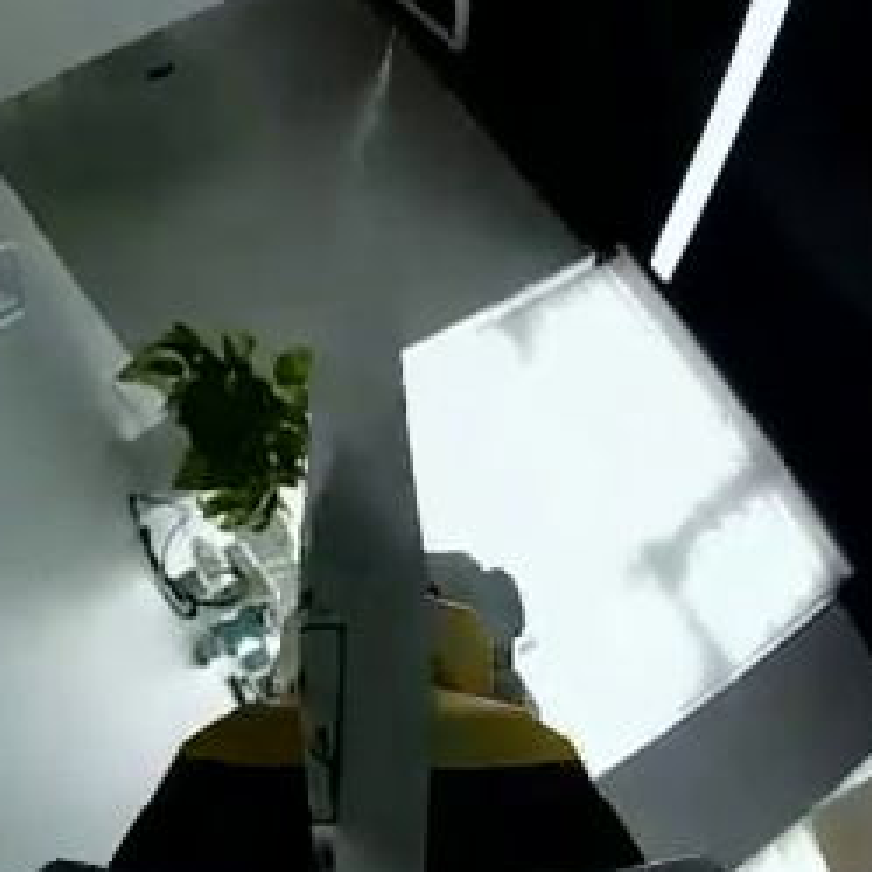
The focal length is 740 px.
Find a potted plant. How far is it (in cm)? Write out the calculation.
Pixel: (239, 414)
Opposite edges: (200, 506), (228, 333)
Apparent size = √((228 - 200)² + (506 - 333)²) = 175 px
Physical size ≈ 30.8 cm
Depth = focal length · physical size / apparent size = 740 · 30.8 / 175 = 130.2 cm
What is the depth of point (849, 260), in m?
2.151
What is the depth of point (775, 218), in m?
2.387
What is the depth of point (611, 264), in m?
3.088
